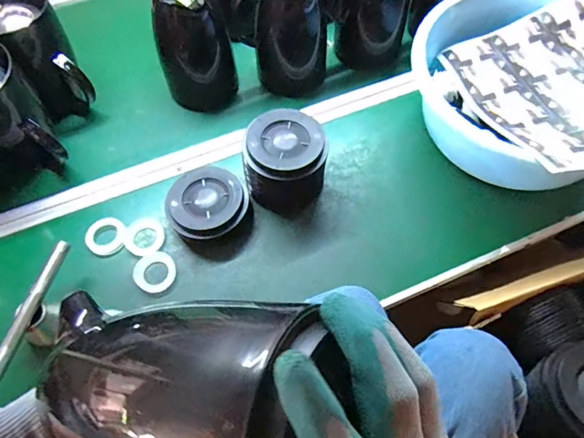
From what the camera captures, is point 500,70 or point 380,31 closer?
point 500,70

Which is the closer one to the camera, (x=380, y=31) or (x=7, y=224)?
(x=7, y=224)

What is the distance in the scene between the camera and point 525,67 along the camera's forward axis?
2.224ft

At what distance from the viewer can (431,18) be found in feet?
2.19

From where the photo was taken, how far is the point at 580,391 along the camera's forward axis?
51.1 centimetres

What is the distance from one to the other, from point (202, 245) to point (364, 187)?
27.3cm

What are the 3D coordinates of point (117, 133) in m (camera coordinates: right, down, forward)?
(-0.313, -0.154, 0.759)

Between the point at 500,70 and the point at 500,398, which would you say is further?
the point at 500,70

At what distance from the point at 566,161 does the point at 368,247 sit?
275 mm

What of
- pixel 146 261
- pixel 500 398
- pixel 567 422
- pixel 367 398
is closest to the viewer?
pixel 367 398

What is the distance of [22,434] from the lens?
0.29 m

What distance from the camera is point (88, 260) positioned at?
629 mm

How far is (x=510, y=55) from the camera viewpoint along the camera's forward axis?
695 millimetres

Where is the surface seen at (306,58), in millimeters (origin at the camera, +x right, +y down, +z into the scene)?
(25, -286, 758)

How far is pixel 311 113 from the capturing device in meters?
0.75

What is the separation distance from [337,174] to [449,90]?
22.6cm

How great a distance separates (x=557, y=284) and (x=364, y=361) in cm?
49.7

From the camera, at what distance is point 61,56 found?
68.4 cm

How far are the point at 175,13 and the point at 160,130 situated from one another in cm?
21.0

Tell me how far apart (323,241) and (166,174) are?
28.4cm

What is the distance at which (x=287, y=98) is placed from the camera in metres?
0.81

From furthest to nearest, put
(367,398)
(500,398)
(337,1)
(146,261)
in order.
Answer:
(337,1)
(146,261)
(500,398)
(367,398)

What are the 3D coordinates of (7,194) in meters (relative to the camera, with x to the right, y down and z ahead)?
(-0.521, -0.045, 0.775)
